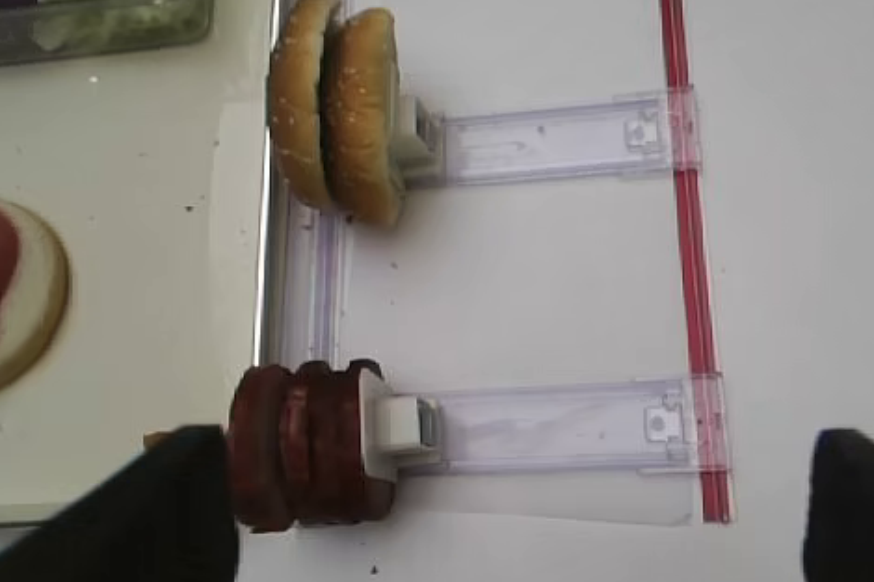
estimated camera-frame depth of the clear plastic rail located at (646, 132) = 40.7 centimeters.
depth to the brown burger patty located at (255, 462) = 32.0 centimeters.
